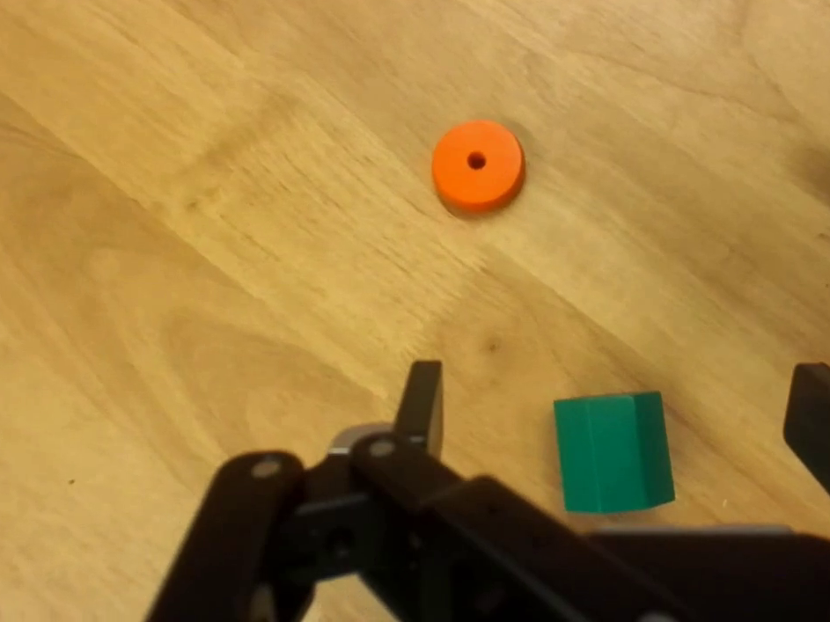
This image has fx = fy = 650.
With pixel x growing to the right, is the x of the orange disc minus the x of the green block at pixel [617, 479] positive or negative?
Negative.
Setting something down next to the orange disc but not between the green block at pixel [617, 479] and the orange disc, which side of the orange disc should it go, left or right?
Left.
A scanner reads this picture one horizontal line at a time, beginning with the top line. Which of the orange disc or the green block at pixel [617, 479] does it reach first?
The orange disc.
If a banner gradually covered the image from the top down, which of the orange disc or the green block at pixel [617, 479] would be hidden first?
The orange disc.
